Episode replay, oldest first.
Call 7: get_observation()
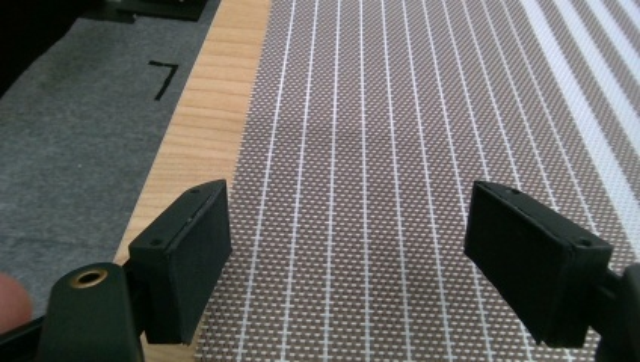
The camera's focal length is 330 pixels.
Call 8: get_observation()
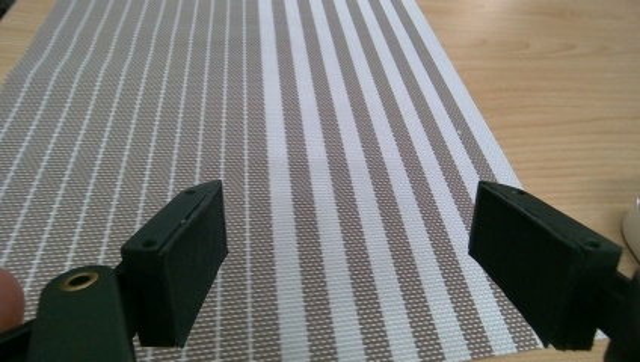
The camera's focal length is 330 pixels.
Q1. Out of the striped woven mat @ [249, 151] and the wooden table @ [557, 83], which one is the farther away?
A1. wooden table

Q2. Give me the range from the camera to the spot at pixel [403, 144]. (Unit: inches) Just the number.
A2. 8.0

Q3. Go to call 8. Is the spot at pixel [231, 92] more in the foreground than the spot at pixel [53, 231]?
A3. Nope

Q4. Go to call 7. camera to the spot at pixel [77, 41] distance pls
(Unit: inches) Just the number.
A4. 42.6

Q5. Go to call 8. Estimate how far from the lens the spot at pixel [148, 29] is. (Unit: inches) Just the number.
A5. 9.3

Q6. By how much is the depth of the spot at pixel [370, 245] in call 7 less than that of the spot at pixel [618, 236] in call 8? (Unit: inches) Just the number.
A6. 2.7

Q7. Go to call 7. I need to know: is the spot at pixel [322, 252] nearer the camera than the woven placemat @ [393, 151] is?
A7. Yep

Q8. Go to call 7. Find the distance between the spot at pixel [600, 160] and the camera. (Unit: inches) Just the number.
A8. 5.6

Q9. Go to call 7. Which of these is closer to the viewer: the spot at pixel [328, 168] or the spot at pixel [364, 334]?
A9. spot at pixel [364, 334]

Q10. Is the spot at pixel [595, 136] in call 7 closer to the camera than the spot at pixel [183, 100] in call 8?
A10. Yep

